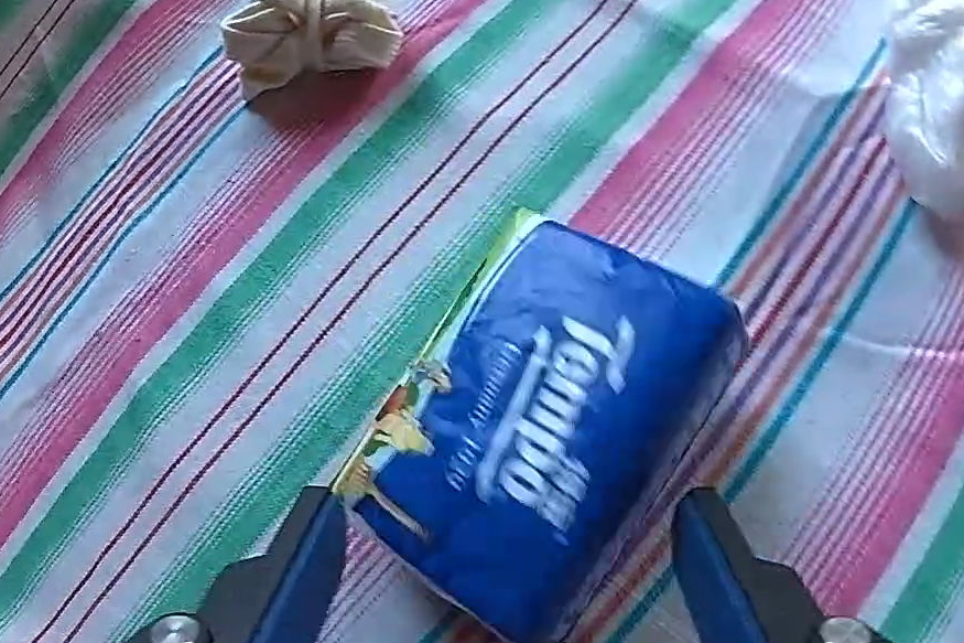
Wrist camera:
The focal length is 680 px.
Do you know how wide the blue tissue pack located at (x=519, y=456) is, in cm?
Maybe 5.1 cm.

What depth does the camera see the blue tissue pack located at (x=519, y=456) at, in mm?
114 mm from the camera.

